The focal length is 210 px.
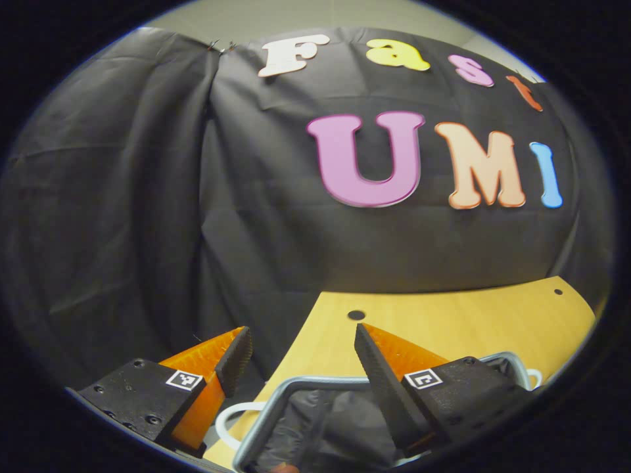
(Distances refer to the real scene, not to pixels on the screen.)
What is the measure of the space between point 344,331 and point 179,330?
0.539 meters

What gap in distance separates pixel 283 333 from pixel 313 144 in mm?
802

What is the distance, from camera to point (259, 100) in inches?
20.93

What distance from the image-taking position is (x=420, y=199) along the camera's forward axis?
0.532 m

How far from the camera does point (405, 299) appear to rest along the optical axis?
23.57 inches

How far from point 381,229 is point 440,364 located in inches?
21.38

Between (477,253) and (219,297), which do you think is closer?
(477,253)

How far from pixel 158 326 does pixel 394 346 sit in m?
0.685

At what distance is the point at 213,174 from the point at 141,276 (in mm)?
441

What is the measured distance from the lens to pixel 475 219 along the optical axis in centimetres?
50.8

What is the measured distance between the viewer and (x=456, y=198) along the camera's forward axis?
505 mm

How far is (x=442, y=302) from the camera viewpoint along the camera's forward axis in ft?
1.792

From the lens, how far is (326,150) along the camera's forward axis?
0.544 meters

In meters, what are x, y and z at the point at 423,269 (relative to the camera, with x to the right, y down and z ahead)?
(0.344, 0.114, 0.597)

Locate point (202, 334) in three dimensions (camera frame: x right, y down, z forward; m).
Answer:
(-0.420, 0.417, 0.626)

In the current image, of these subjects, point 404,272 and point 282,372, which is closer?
point 282,372

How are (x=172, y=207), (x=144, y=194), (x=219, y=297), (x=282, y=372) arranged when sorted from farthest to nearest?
(x=219, y=297)
(x=172, y=207)
(x=144, y=194)
(x=282, y=372)

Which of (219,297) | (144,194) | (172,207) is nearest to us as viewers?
(144,194)

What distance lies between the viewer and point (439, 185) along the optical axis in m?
0.507

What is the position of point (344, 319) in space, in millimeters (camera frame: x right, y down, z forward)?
(84, 260, 537)

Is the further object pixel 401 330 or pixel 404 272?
pixel 404 272

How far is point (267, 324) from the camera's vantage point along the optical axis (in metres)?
0.774

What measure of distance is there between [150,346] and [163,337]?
67 mm
